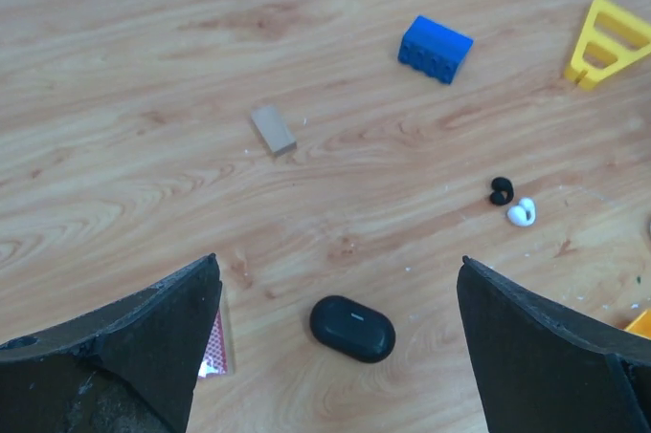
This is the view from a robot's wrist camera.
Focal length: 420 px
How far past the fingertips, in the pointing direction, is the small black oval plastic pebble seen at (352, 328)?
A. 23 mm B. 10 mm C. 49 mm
C
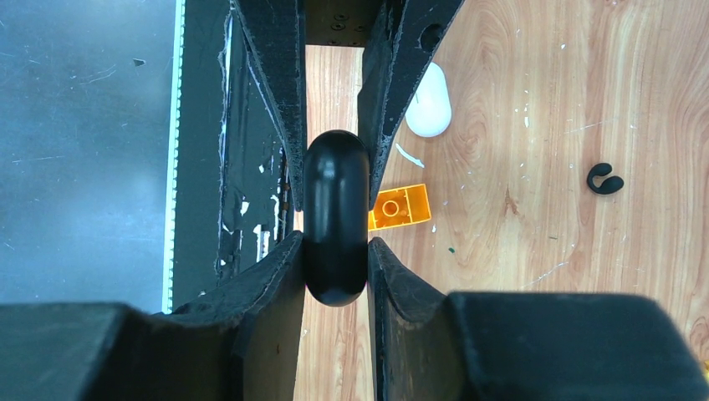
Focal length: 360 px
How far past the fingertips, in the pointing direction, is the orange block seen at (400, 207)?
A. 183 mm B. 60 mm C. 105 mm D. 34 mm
C
